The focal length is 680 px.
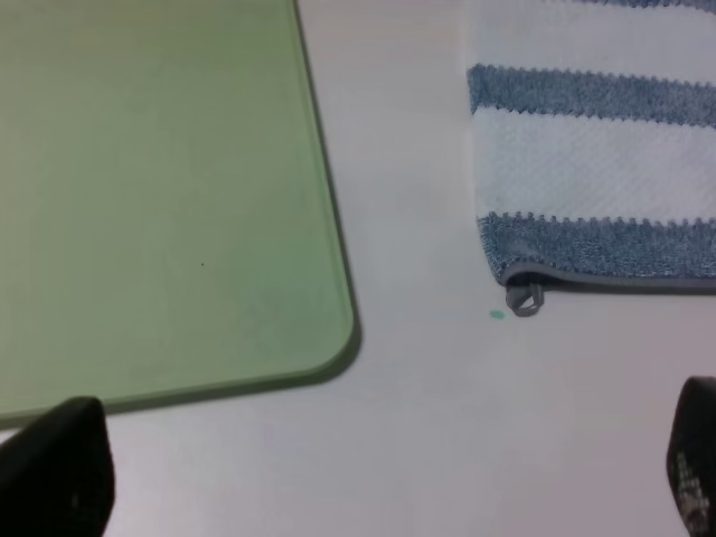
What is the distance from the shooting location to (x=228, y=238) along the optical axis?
427mm

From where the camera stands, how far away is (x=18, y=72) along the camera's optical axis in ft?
1.659

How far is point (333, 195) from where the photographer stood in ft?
1.477

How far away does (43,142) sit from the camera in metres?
0.468

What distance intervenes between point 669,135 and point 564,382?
207 millimetres

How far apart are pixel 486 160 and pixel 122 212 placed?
24.1 cm

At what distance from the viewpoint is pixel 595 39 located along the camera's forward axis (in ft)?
1.733

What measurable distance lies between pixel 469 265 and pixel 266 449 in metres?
0.165

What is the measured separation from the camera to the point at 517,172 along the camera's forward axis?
0.455 m

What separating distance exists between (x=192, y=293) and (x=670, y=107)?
0.354m

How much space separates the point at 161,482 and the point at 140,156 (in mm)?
224

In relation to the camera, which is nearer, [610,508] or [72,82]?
[610,508]

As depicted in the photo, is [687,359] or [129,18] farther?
[129,18]

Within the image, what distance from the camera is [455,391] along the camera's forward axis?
0.375m

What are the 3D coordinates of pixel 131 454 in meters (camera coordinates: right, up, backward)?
(-0.116, -0.097, -0.352)

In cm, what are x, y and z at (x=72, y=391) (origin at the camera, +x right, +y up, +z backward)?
(-15.3, -6.8, -36.9)

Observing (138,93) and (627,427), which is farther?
(138,93)

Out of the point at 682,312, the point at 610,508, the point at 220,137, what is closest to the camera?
the point at 610,508

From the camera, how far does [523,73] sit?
505 mm

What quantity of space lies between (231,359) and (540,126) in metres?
0.269

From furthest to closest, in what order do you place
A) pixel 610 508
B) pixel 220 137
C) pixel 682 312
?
pixel 220 137 → pixel 682 312 → pixel 610 508

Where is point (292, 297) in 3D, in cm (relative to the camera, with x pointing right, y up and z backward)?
(-3.8, -1.9, -40.5)

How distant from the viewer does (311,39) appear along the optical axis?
53.5 cm
